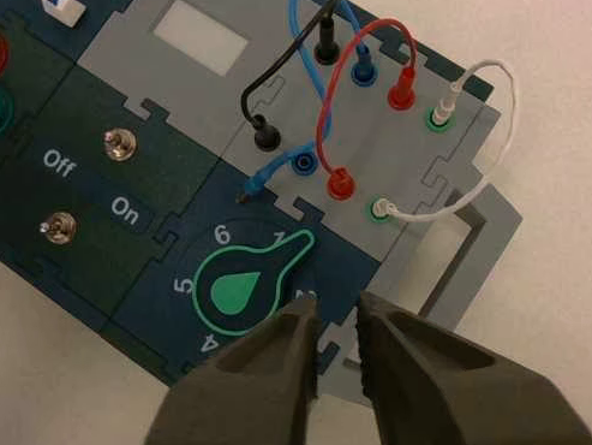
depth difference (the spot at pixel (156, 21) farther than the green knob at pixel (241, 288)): 0.045 m
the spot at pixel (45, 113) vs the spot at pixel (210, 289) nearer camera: the spot at pixel (210, 289)
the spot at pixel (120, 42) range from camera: 0.281 m
